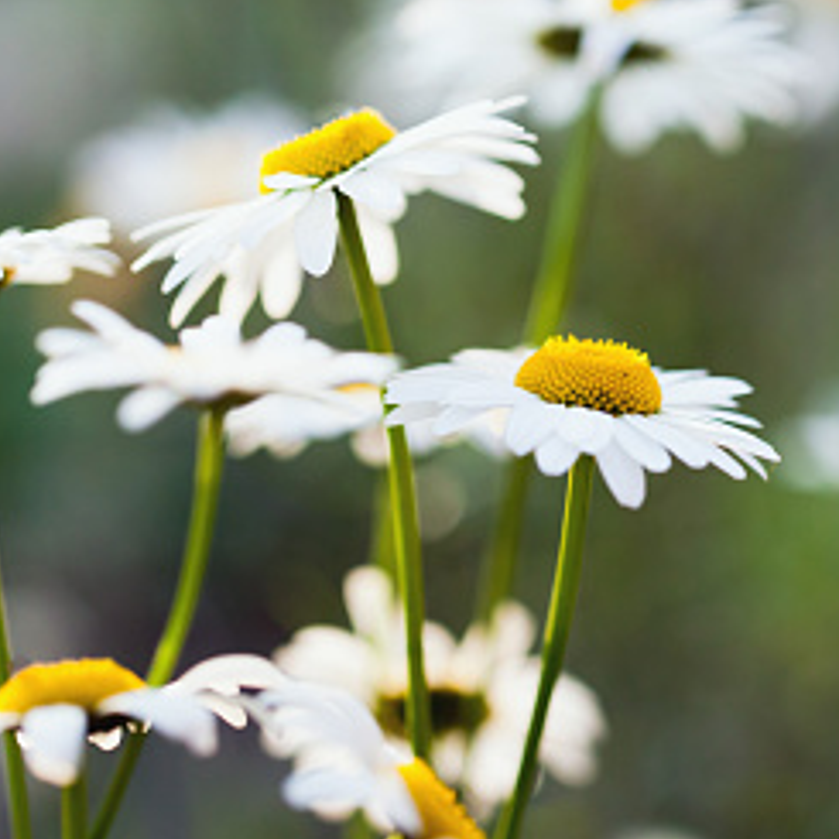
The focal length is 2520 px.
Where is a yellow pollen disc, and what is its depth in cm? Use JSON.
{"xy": [63, 686], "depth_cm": 24.1}
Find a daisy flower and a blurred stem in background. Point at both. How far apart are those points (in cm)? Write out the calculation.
Daisy flower: pixel (66, 717), depth: about 23.5 cm
Blurred stem in background: pixel (542, 330), depth: about 32.0 cm
Offset in the image plane: about 6.2 cm
Depth offset = 32.0 - 23.5 = 8.5 cm
Total distance = sqrt(offset in the image plane^2 + depth offset^2) = sqrt(6.2^2 + 8.5^2) = 10.5 cm
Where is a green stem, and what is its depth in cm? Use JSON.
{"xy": [402, 491], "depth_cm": 26.4}
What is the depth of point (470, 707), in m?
0.34
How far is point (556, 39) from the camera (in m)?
0.39
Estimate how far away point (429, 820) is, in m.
0.24
